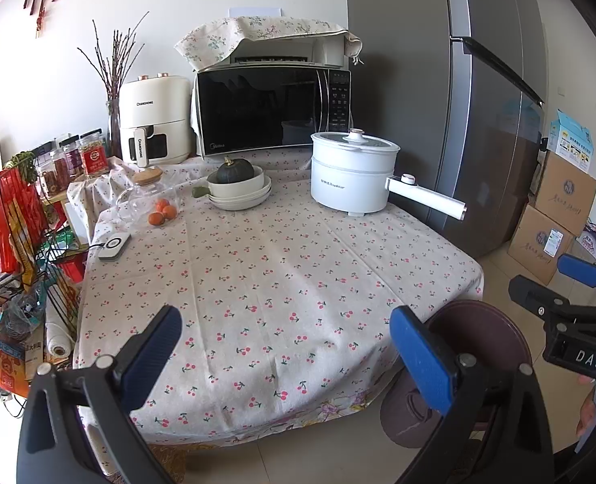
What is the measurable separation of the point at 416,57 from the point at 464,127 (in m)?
0.27

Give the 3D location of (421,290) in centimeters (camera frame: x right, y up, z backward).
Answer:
(21.3, -8.3, -38.4)

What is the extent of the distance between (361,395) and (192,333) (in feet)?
0.98

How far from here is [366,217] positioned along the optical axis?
0.60 meters

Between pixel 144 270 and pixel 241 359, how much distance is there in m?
0.27

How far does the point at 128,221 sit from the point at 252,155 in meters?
0.41

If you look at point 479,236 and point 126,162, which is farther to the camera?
point 479,236

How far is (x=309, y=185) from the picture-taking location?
0.75 m

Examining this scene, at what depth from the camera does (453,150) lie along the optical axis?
1.777 ft

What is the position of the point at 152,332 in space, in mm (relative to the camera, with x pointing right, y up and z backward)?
(-56, -35, -80)

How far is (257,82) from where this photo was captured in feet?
1.82

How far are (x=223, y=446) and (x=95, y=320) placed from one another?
0.31 m

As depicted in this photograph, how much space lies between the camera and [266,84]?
56.7 cm

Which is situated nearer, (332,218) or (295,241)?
(295,241)

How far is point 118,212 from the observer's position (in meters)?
0.58

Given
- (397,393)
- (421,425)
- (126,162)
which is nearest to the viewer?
(421,425)

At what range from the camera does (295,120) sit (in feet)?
2.16

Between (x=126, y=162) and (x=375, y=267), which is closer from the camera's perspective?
(x=375, y=267)

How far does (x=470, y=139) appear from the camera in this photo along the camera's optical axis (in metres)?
0.50

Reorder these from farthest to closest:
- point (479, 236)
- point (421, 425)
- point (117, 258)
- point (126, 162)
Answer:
point (479, 236), point (126, 162), point (117, 258), point (421, 425)

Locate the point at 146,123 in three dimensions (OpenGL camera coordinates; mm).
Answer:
(-434, 345, -562)

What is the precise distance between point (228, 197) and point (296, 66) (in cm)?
41.6

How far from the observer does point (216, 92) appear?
1.745 ft
